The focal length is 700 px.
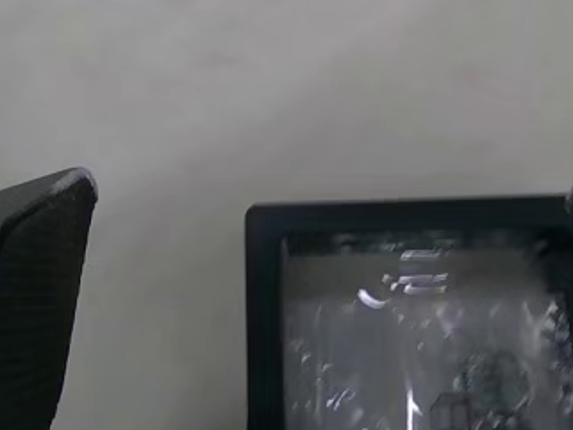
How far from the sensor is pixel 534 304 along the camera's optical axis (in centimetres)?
13.8

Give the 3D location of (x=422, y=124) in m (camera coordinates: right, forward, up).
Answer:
(0.030, 0.156, 0.020)

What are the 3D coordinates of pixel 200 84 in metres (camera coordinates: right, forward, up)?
(-0.020, 0.161, 0.030)

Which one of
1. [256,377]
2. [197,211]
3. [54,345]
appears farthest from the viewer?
[197,211]

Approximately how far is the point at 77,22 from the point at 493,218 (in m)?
0.11

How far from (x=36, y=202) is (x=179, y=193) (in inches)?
2.79

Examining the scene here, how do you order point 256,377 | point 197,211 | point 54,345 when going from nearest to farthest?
point 54,345 → point 256,377 → point 197,211

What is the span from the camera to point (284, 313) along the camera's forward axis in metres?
0.14

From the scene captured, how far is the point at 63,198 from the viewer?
9.0 centimetres

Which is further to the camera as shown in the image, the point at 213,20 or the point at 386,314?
the point at 213,20

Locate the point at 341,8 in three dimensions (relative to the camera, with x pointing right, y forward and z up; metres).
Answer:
(0.013, 0.165, 0.050)

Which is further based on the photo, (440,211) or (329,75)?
(329,75)

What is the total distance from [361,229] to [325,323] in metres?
0.02

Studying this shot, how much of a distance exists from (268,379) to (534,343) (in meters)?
0.05

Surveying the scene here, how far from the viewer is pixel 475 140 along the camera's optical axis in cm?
15.4

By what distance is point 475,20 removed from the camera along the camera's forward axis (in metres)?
0.16

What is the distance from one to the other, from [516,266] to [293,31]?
0.07m

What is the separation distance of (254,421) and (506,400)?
0.153ft

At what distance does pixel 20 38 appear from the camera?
16.6 cm

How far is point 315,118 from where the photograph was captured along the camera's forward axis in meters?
0.16

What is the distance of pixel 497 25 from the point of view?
16.2 cm

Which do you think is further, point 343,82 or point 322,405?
point 343,82

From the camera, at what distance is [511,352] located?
0.443 feet
